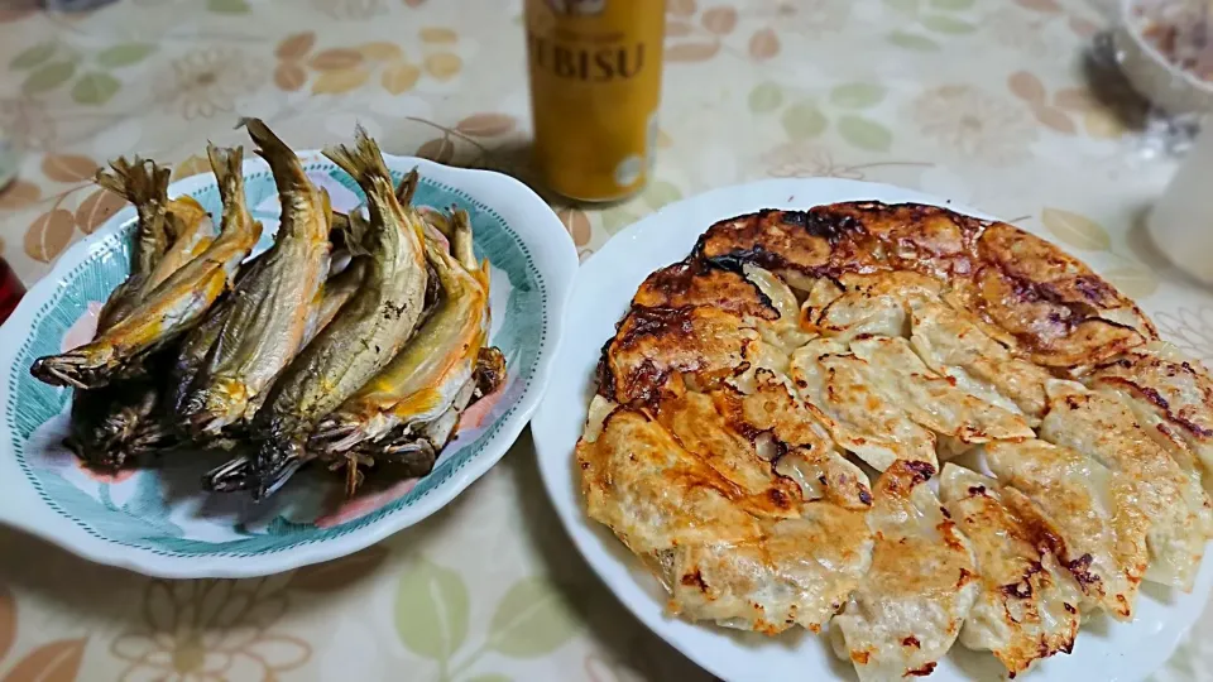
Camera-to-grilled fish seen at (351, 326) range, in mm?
442 mm
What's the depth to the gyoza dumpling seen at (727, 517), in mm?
408 mm
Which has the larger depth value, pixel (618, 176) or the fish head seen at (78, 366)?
pixel (618, 176)
